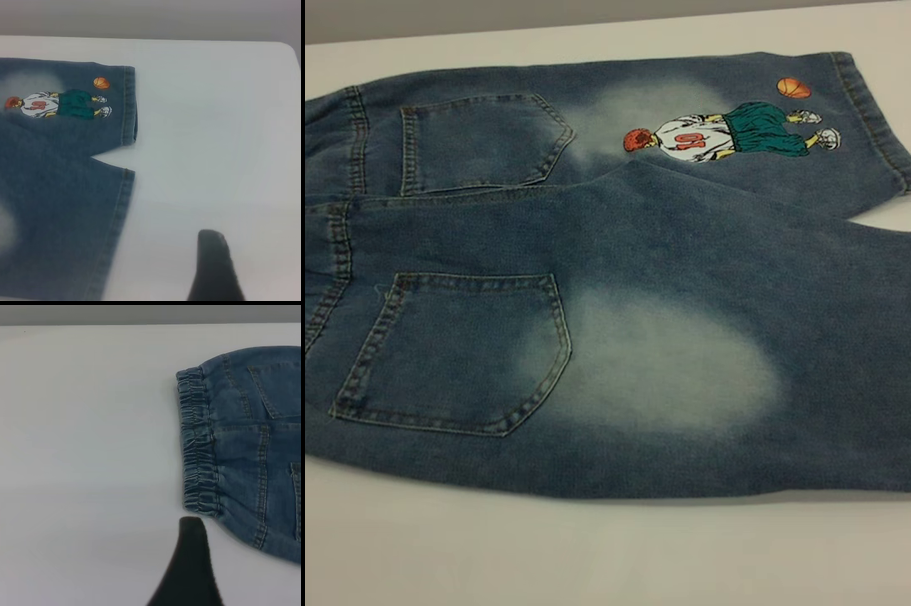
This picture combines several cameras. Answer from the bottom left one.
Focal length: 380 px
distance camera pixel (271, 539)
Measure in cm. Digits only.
45.4
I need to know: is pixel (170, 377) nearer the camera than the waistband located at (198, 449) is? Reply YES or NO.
NO
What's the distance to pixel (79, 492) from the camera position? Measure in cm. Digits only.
49.8
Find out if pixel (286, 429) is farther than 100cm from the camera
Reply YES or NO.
NO
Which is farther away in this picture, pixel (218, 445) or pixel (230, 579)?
pixel (218, 445)
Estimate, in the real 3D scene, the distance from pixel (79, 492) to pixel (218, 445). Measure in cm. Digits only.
19.3
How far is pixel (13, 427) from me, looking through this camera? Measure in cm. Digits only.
56.5
